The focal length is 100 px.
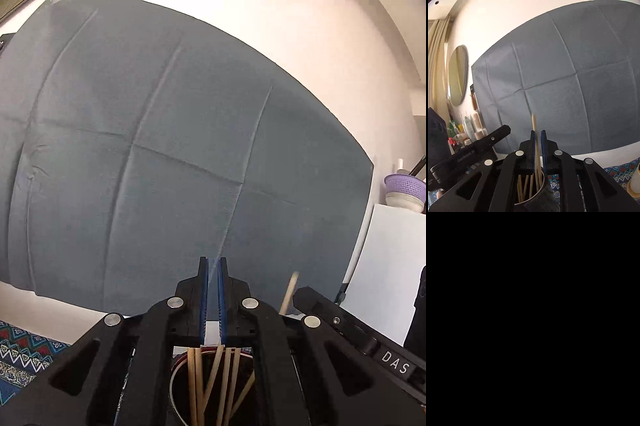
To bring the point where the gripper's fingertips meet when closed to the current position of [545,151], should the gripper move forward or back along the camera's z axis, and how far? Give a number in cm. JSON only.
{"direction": "back", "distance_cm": 4.9}

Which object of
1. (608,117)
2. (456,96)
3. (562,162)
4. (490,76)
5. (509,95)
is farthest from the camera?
(456,96)

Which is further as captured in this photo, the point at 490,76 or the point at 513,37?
the point at 490,76

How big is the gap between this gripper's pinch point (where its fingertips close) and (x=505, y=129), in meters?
0.06

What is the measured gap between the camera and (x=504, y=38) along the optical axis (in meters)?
0.40

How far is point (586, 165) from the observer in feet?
0.18

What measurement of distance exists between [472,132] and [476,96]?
29.6 cm

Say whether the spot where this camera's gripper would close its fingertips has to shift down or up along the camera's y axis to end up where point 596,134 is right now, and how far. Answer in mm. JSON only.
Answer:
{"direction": "down", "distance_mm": 58}

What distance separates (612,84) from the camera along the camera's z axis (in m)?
0.24

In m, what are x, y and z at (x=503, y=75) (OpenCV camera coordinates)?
(-0.141, -0.143, 0.435)

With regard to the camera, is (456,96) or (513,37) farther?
(456,96)

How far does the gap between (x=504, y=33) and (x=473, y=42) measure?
328 millimetres

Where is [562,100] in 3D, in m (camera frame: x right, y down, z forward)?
(0.098, -0.019, 0.333)

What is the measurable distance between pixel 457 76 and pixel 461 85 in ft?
0.48

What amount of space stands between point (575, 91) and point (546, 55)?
0.537ft

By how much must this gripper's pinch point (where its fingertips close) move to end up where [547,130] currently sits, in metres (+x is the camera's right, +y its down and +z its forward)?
(0.048, 0.055, 0.255)

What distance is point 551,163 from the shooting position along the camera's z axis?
67 mm

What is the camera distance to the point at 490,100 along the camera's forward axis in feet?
1.67

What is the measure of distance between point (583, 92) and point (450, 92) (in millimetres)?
1251

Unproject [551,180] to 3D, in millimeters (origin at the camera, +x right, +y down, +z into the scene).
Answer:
(56, 244, 259)

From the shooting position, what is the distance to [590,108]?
0.29 meters

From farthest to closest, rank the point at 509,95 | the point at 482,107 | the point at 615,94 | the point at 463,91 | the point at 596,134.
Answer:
the point at 463,91
the point at 482,107
the point at 509,95
the point at 596,134
the point at 615,94

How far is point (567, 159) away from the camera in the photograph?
64 mm

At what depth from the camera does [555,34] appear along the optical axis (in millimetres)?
295

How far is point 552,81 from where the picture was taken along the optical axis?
33.7cm

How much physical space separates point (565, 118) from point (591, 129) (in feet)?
0.34
